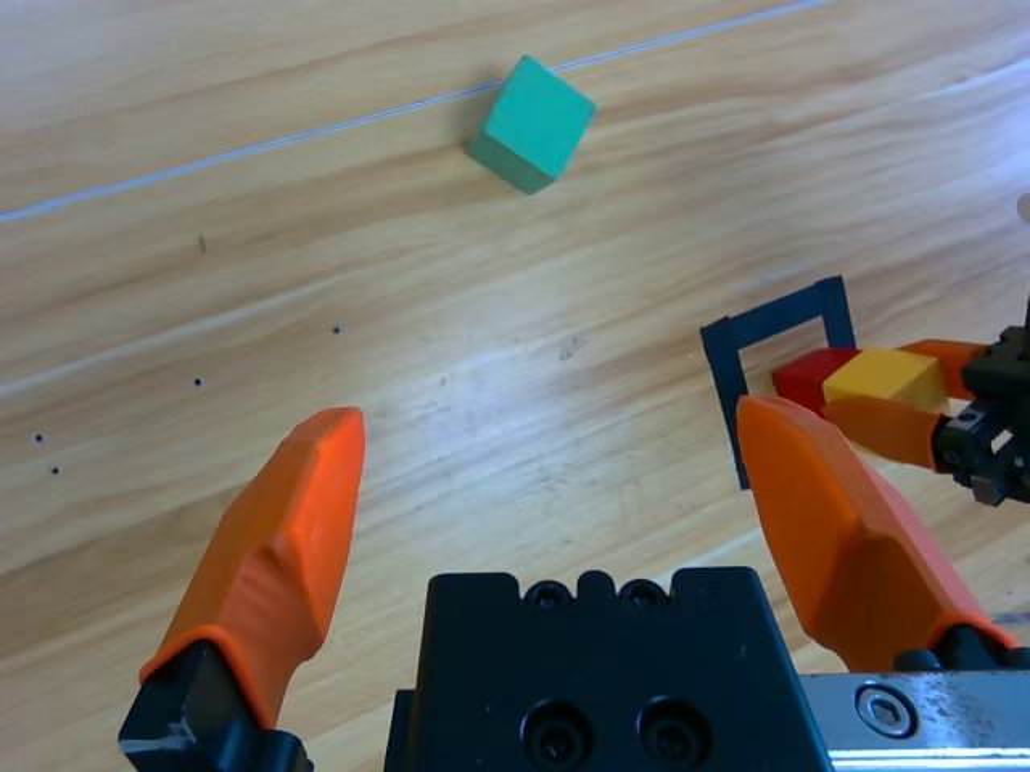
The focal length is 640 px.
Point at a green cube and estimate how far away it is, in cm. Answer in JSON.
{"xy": [527, 140], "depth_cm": 28.0}
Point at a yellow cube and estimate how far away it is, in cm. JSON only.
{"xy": [898, 377], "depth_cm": 30.7}
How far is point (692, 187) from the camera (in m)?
0.35
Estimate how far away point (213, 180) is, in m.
0.28
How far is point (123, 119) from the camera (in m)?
0.27
